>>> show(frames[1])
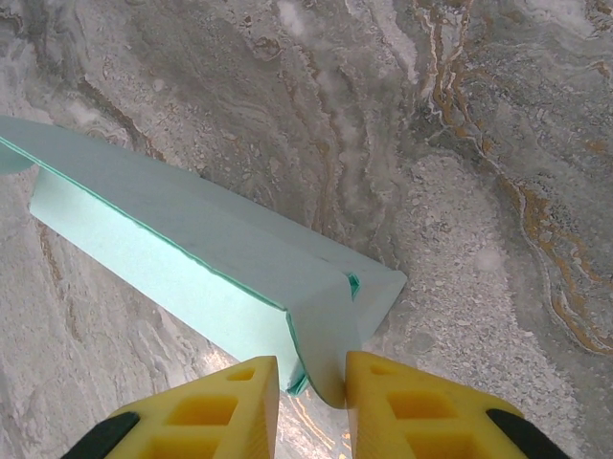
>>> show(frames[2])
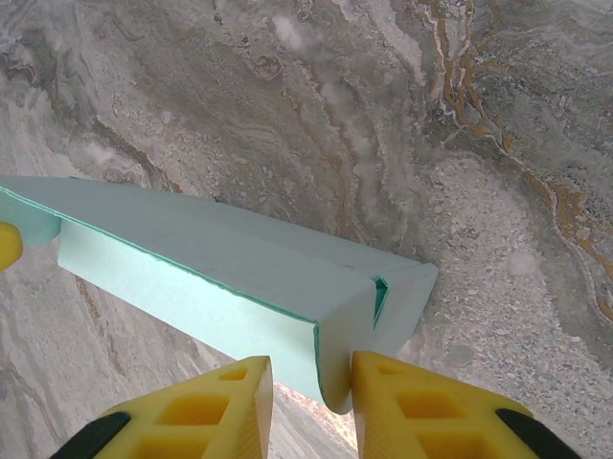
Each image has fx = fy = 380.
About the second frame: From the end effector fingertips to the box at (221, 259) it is 39 mm.
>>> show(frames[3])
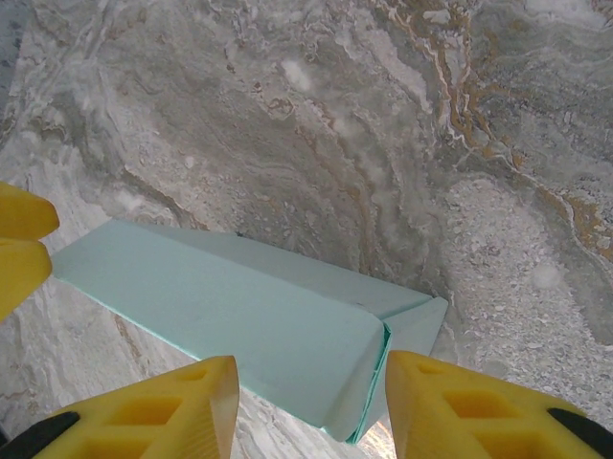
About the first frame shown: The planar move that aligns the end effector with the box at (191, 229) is 35 mm left and 24 mm up.
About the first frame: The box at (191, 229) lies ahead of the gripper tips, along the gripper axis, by 32 mm.
